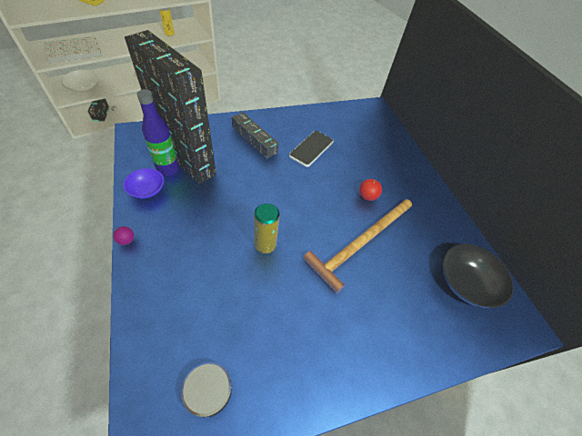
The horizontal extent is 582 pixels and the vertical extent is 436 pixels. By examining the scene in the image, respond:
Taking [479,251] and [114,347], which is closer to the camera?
[114,347]

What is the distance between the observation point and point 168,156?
32.17 inches

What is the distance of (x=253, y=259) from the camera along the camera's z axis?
743 mm

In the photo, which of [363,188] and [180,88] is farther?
[363,188]

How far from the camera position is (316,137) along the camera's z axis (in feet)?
3.28

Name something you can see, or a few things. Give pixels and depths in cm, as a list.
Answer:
- bowl (144, 183): 83.7 cm
- box (255, 134): 93.3 cm
- phone (311, 148): 96.8 cm

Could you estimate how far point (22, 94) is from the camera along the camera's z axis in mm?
1970

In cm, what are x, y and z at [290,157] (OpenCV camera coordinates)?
(-0.1, -18.0, 94.5)

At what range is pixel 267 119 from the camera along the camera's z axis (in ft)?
3.42

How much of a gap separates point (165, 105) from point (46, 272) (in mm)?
1076

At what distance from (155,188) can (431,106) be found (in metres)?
0.82

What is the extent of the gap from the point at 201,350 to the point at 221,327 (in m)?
0.06

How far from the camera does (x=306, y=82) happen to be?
233.5cm

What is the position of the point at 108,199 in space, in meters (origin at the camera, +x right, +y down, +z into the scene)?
(-0.906, -0.093, 1.579)

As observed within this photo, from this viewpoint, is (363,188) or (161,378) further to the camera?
(363,188)

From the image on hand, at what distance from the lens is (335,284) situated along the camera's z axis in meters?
0.70

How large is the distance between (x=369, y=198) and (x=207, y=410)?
60.3cm

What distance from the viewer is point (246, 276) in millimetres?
717
